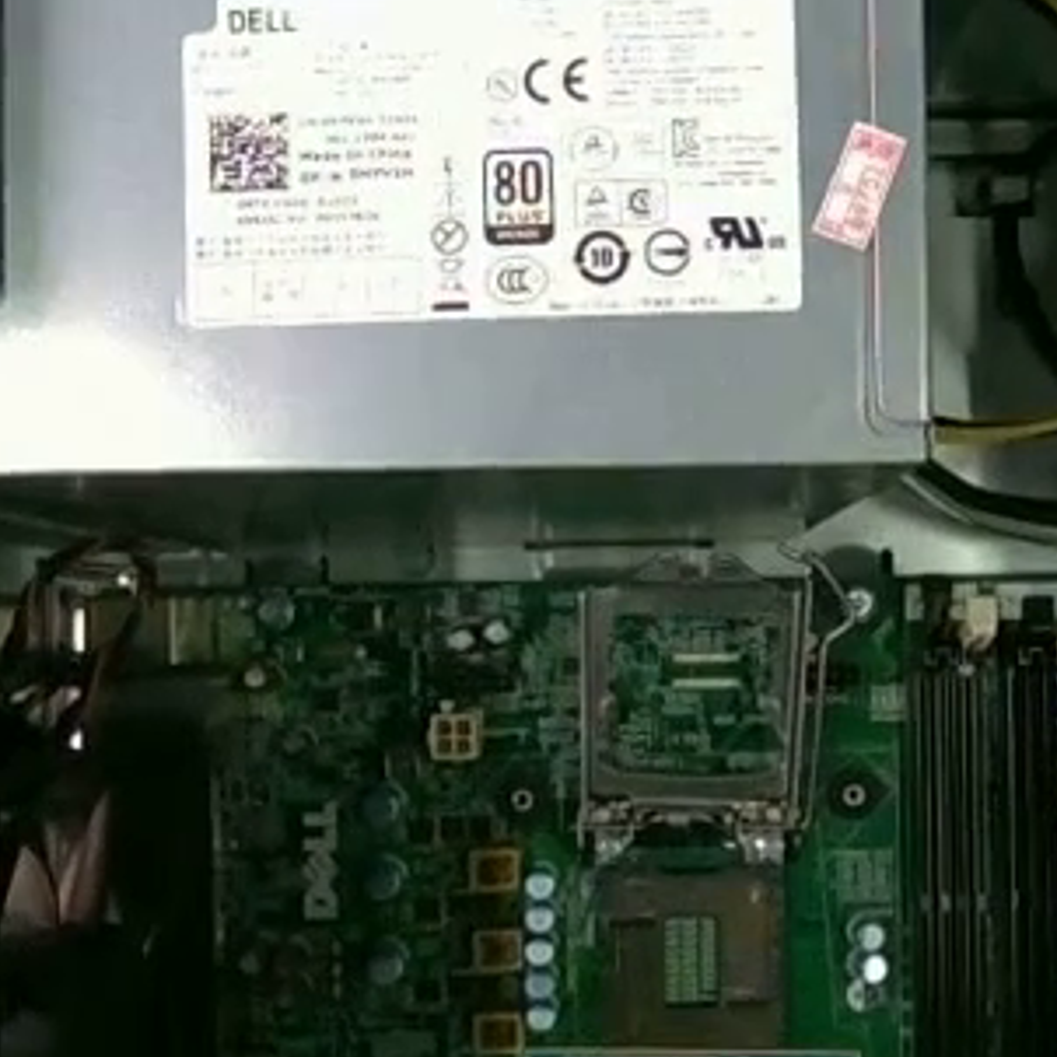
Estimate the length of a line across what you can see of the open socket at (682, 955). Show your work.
Real span ≈ 4.0 cm
Edges: (603, 955), (782, 955)
Span in pixels = 782 - 603 = 179 px
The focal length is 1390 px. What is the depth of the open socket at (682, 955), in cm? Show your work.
Depth = focal length * real span / span in pixels = 1390 * 4.0 / 179 = 31.1 cm
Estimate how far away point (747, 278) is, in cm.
17.4
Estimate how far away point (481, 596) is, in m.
0.316
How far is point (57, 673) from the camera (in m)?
0.267
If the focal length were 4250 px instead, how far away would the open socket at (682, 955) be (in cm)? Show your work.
Depth = focal length * real span / span in pixels = 4250 * 4.0 / 179 = 95.0 cm
